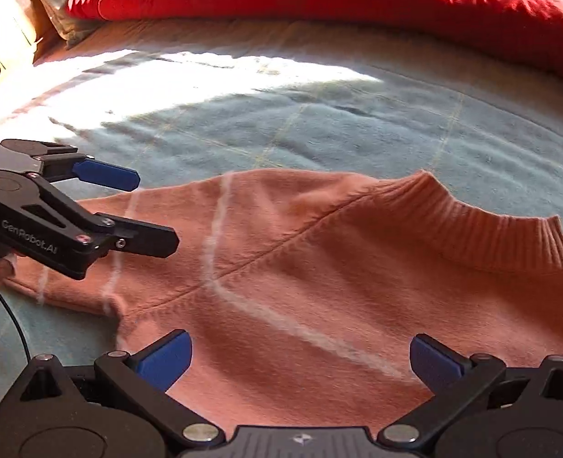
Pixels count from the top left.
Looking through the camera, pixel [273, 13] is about 50.6 cm away.
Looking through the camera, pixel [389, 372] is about 19.9 cm away.
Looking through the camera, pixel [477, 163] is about 28.6 cm away.
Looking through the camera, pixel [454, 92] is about 34.5 cm away.
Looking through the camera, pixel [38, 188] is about 15.5 cm away.
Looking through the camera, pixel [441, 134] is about 31.3 cm away.
